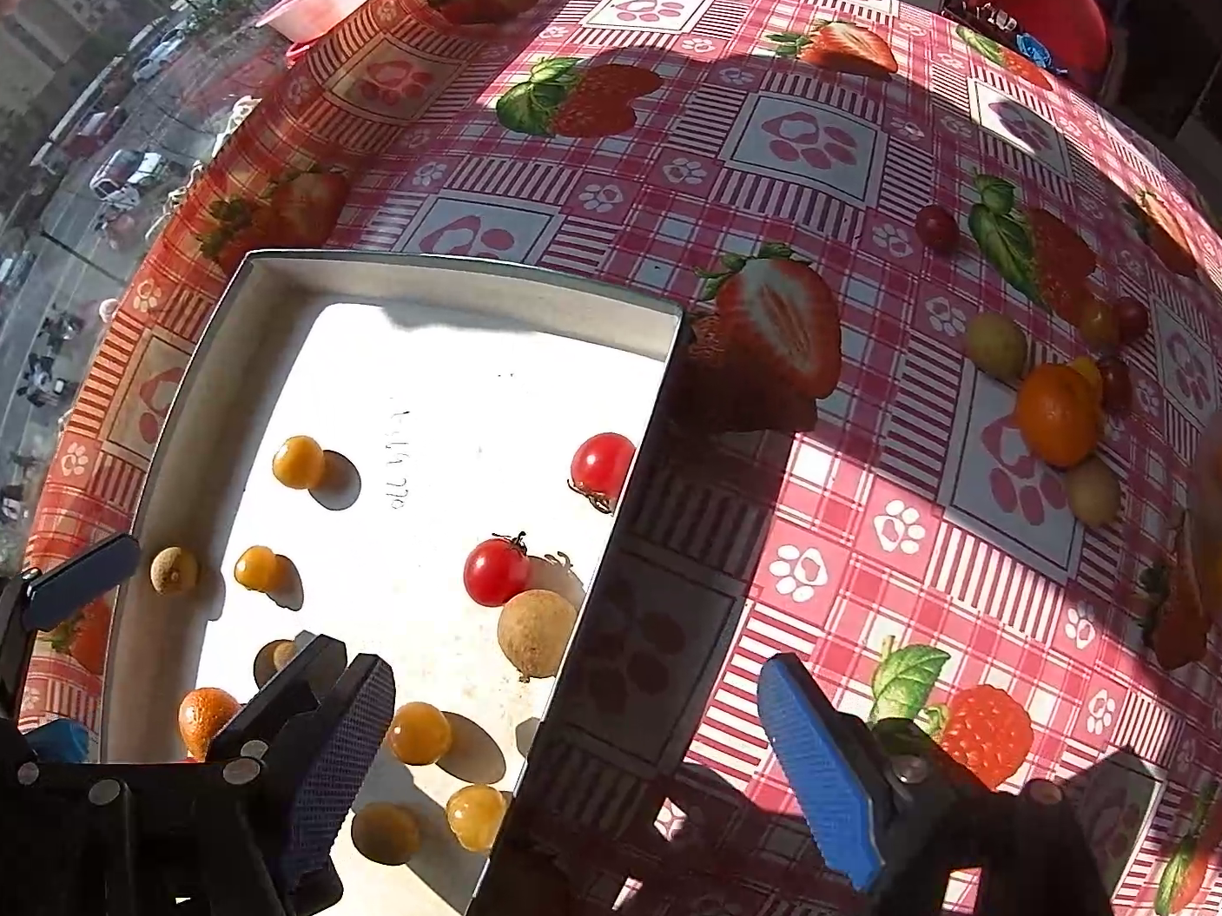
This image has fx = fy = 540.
- the red cherry tomato at pixel x=498, y=567 breadth: 2.1 centimetres
- the tan fruit at pixel x=536, y=622 real width: 2.2 centimetres
- the tray at pixel x=454, y=378 camera distance: 19.8 centimetres
- the tan fruit at pixel x=536, y=622 depth: 15.4 centimetres
